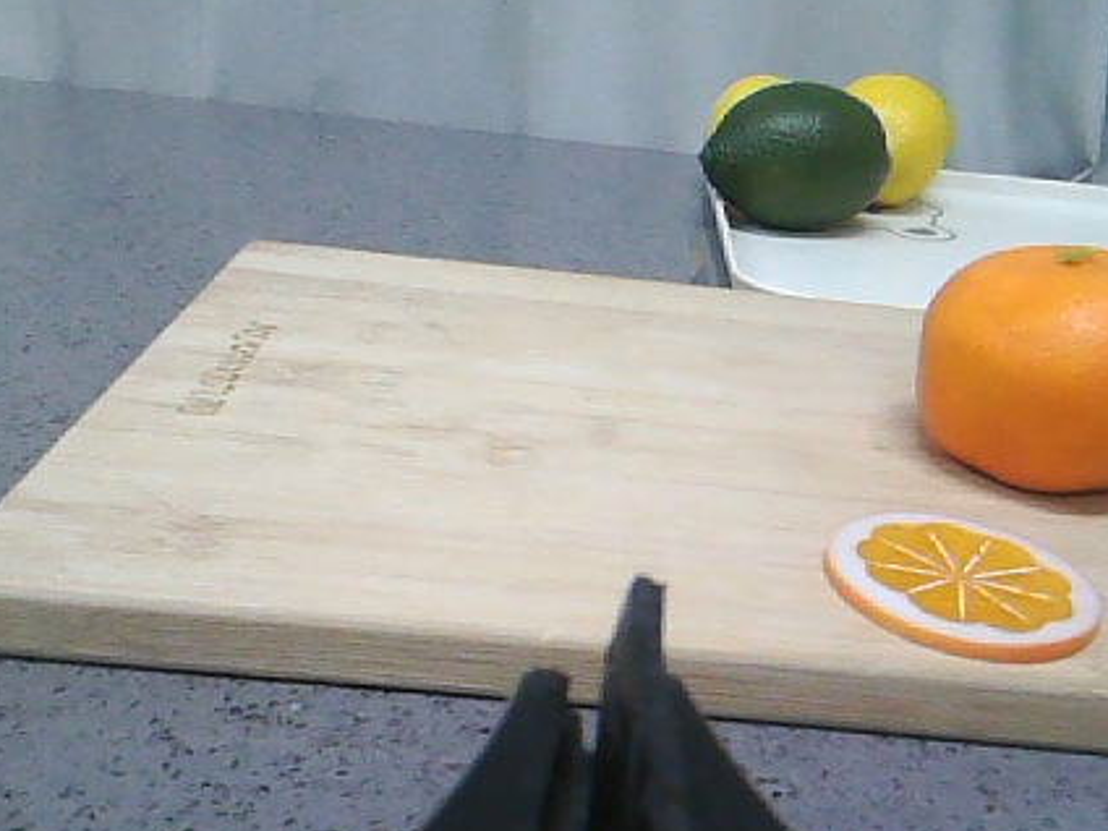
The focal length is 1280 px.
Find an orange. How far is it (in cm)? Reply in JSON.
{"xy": [1067, 356], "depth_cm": 31.0}
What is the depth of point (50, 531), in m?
0.265
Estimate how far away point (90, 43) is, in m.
0.740
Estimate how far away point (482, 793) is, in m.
0.097
